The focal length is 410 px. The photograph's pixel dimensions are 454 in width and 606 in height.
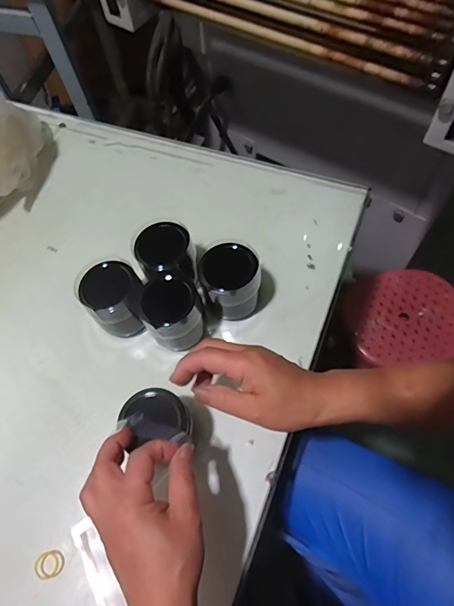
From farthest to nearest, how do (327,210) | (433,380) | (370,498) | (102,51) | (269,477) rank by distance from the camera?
(102,51) > (327,210) > (370,498) > (269,477) > (433,380)

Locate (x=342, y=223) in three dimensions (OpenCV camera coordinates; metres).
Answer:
(0.149, -0.102, 0.529)

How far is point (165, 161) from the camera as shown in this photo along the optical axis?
0.595m

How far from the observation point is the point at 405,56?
43.2 centimetres

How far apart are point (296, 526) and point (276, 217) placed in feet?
1.267

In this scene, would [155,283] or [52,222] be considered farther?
[52,222]

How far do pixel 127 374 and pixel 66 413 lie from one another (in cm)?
7.8

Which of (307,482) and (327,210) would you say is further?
(327,210)

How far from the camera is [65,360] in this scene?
1.603 feet

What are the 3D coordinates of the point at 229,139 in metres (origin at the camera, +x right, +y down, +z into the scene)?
(0.006, -0.368, 0.930)

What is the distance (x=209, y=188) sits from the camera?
1.863 ft

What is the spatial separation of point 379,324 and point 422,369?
537mm

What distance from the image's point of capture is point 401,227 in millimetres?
808

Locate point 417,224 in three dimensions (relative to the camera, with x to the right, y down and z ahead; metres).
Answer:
(0.360, -0.148, 0.779)

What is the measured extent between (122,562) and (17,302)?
34.7 cm

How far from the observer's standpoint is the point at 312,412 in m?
0.320

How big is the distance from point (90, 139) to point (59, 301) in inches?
10.82

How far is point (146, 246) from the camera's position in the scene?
0.462 meters

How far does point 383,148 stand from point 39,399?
2.156ft

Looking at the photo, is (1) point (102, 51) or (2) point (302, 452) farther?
(1) point (102, 51)

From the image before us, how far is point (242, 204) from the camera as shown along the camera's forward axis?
1.815ft

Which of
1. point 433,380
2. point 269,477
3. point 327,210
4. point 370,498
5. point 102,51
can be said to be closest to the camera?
point 433,380

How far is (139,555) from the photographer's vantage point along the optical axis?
0.283m
